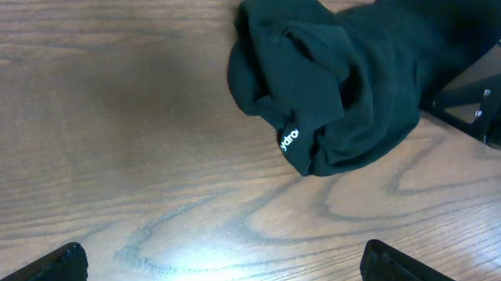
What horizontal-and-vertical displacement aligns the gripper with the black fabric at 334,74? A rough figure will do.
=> Right by 4 in / up by 1 in
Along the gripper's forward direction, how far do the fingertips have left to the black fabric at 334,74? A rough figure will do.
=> Around 7 in
